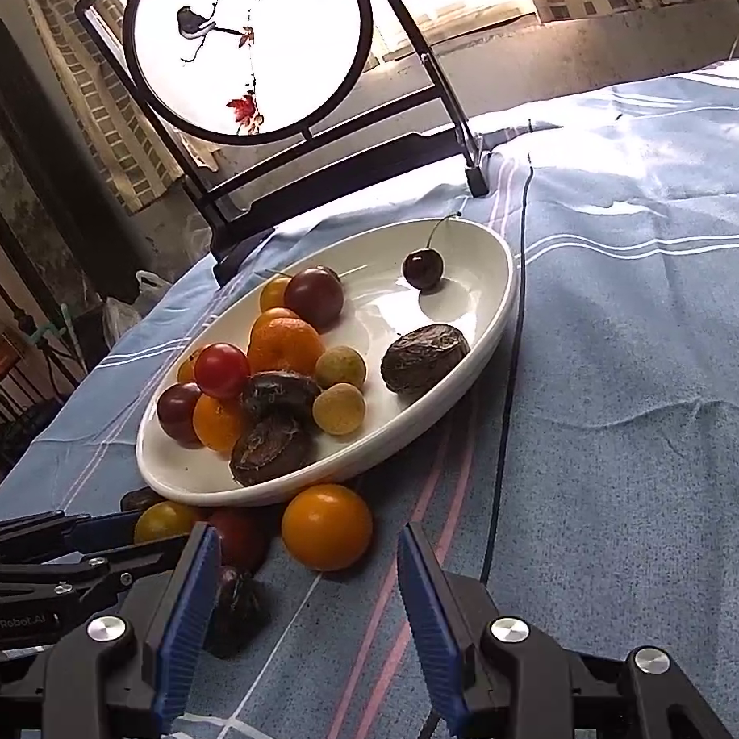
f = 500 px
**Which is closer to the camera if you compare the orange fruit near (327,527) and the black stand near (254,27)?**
orange fruit

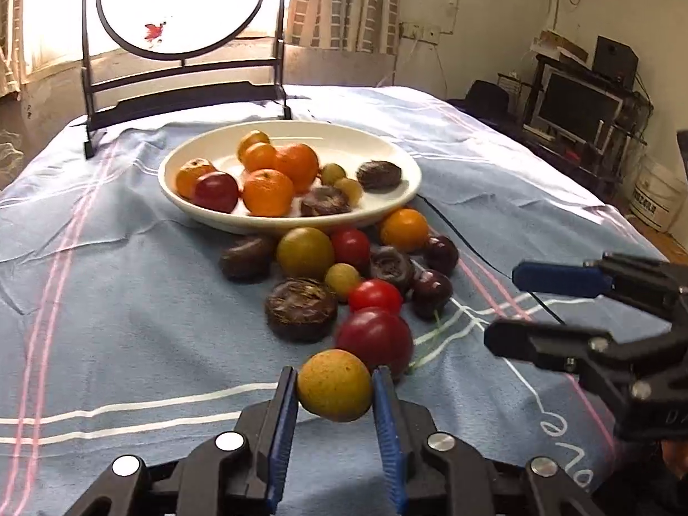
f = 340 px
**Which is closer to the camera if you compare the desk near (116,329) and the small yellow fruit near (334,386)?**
small yellow fruit

